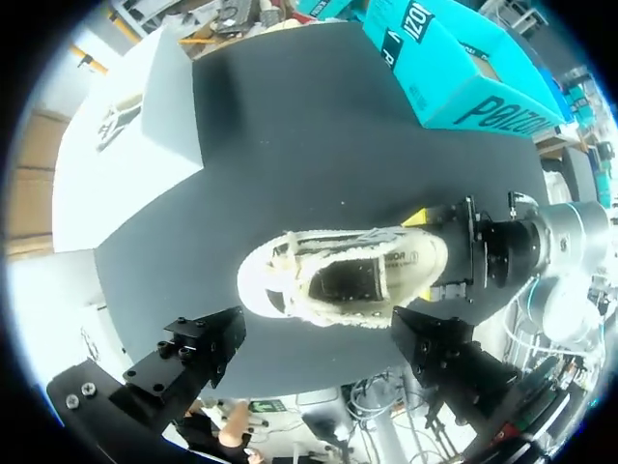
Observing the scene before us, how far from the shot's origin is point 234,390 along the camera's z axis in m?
0.274

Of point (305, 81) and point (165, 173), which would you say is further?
point (305, 81)

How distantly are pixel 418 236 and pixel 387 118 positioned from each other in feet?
0.615

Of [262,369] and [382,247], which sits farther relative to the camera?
[262,369]

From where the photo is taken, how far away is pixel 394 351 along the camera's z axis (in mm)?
276

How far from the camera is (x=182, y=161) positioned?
8.40 inches

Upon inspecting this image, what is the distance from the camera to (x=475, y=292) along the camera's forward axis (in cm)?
27.8

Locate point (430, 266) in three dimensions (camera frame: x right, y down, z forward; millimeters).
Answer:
(146, 36, 230)

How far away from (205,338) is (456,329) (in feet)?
0.349

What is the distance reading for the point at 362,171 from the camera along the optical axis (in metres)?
0.265

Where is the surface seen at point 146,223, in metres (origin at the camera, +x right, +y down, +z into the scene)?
(-0.289, -0.025, 0.258)

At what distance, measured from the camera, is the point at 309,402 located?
73.0 cm

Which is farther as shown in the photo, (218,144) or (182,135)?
(218,144)

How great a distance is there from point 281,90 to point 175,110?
16.8cm

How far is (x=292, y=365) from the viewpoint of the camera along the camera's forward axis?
273mm

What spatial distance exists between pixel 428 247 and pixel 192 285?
337 millimetres

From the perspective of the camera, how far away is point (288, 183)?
0.263m

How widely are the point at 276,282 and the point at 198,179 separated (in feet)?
0.653

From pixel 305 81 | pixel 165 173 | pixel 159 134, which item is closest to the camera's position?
pixel 159 134

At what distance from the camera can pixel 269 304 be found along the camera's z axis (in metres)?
0.214

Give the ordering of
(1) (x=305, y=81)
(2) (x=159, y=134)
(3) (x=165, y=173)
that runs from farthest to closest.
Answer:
(1) (x=305, y=81) → (3) (x=165, y=173) → (2) (x=159, y=134)

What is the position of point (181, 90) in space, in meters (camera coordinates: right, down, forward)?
(-0.231, -0.253, 0.220)

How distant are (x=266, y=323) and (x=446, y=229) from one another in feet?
1.002
